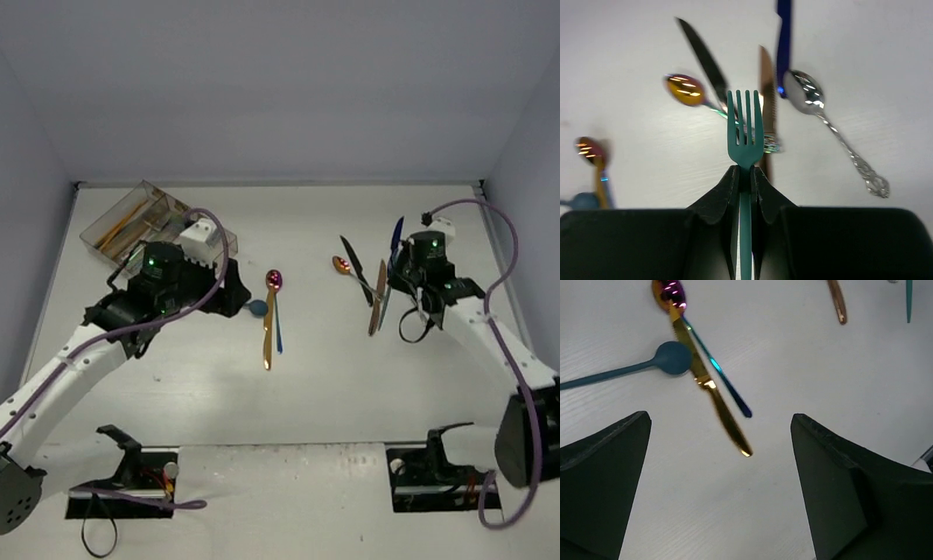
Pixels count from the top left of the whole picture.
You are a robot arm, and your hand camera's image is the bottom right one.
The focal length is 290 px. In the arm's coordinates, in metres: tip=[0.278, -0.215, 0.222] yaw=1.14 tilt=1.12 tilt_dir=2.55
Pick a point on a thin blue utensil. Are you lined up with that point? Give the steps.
Thin blue utensil: at (722, 379)
Spot straight below the gripper: (672, 435)
Offset right in the picture ~ 0.059 m
Offset up in the picture ~ 0.070 m
Picture right, in the arm's axes = (cos(yaw), sin(yaw)) = (cos(1.14), sin(1.14)) = (0.418, 0.909)
Picture up, in the arm's axes = (-sin(yaw), cos(yaw)) = (-0.909, 0.418)
Move = offset right * picture right + offset up * picture up = 0.059 * (0.418, 0.909) + 0.070 * (-0.909, 0.418) = (-0.039, 0.083) m
New position = tip + move = (0.278, -0.215) + (-0.039, 0.083) = (0.239, -0.132) m
Length of the move = sqrt((-0.039)**2 + 0.083**2) = 0.092 m
Lined up (within 0.02 m)? 0.092 >= 0.02, so no
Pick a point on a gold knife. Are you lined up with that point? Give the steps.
Gold knife: at (714, 394)
Spot straight below the gripper: (672, 435)
Offset right in the picture ~ 0.047 m
Offset up in the picture ~ 0.050 m
Picture right, in the arm's axes = (cos(yaw), sin(yaw)) = (cos(1.14), sin(1.14)) = (0.418, 0.909)
Picture up, in the arm's axes = (-sin(yaw), cos(yaw)) = (-0.909, 0.418)
Move = offset right * picture right + offset up * picture up = 0.047 * (0.418, 0.909) + 0.050 * (-0.909, 0.418) = (-0.026, 0.064) m
New position = tip + move = (0.278, -0.215) + (-0.026, 0.064) = (0.252, -0.151) m
Length of the move = sqrt((-0.026)**2 + 0.064**2) = 0.069 m
Lined up (within 0.02 m)? 0.069 >= 0.02, so no
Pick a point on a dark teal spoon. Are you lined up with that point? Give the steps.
Dark teal spoon: at (670, 358)
Spot straight below the gripper: (672, 435)
Offset right in the picture ~ -0.008 m
Offset up in the picture ~ 0.087 m
Picture right, in the arm's axes = (cos(yaw), sin(yaw)) = (cos(1.14), sin(1.14)) = (0.418, 0.909)
Picture up, in the arm's axes = (-sin(yaw), cos(yaw)) = (-0.909, 0.418)
Move = offset right * picture right + offset up * picture up = -0.008 * (0.418, 0.909) + 0.087 * (-0.909, 0.418) = (-0.082, 0.029) m
New position = tip + move = (0.278, -0.215) + (-0.082, 0.029) = (0.196, -0.186) m
Length of the move = sqrt((-0.082)**2 + 0.029**2) = 0.087 m
Lined up (within 0.02 m)? 0.087 >= 0.02, so no
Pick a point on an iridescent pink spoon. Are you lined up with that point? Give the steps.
Iridescent pink spoon: at (668, 290)
Spot straight below the gripper: (672, 435)
Offset right in the picture ~ -0.016 m
Offset up in the picture ~ 0.167 m
Picture right, in the arm's axes = (cos(yaw), sin(yaw)) = (cos(1.14), sin(1.14)) = (0.418, 0.909)
Picture up, in the arm's axes = (-sin(yaw), cos(yaw)) = (-0.909, 0.418)
Move = offset right * picture right + offset up * picture up = -0.016 * (0.418, 0.909) + 0.167 * (-0.909, 0.418) = (-0.158, 0.055) m
New position = tip + move = (0.278, -0.215) + (-0.158, 0.055) = (0.120, -0.160) m
Length of the move = sqrt((-0.158)**2 + 0.055**2) = 0.167 m
Lined up (within 0.02 m)? 0.167 >= 0.02, so no
